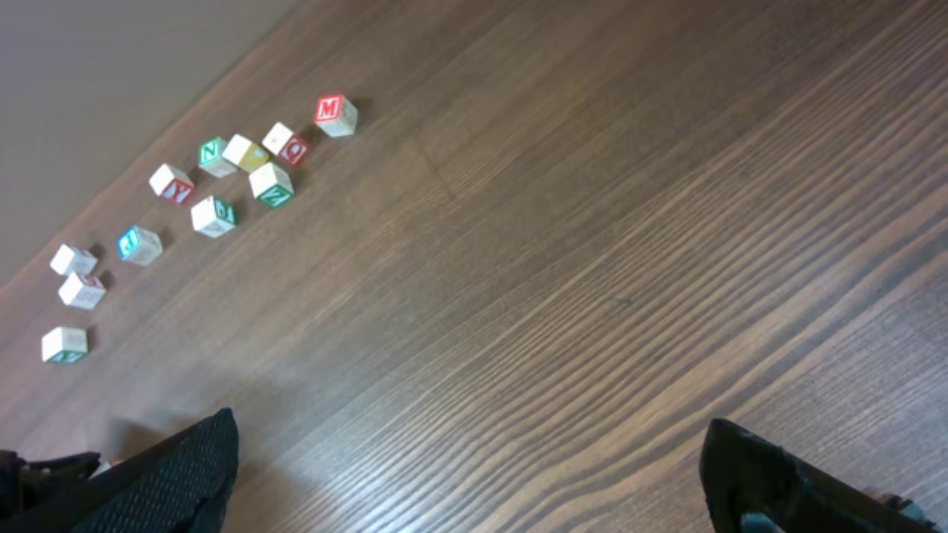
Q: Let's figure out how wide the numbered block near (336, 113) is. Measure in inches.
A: ~1.6 in
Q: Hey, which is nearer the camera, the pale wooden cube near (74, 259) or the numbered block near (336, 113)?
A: the numbered block
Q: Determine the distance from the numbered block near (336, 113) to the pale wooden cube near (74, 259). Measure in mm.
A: ~374 mm
